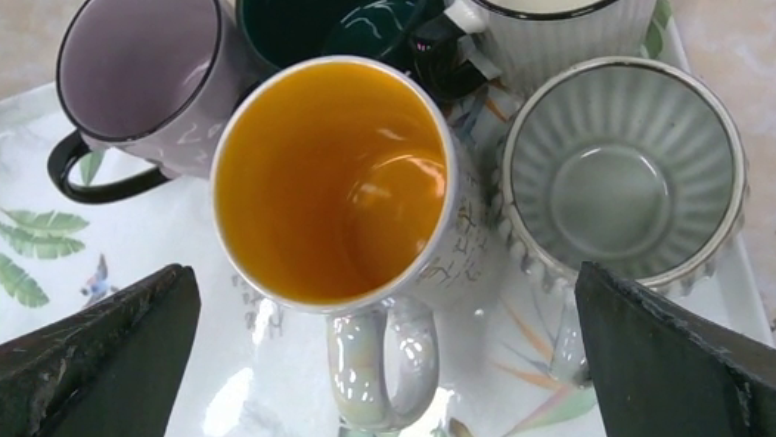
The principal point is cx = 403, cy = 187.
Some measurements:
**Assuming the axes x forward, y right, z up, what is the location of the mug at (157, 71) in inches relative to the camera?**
[13.1, -5.1, 2.4]

